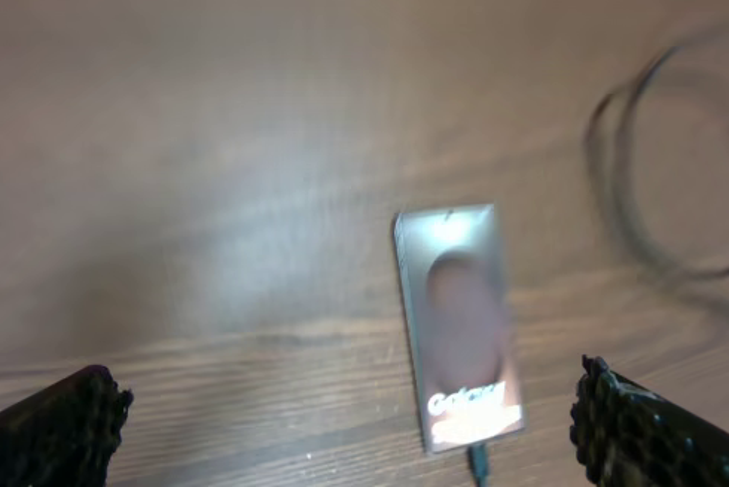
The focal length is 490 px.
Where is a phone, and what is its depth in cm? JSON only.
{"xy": [448, 243], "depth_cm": 34.5}
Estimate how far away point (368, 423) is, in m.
0.32
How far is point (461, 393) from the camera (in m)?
0.34
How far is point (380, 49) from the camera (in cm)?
35.9
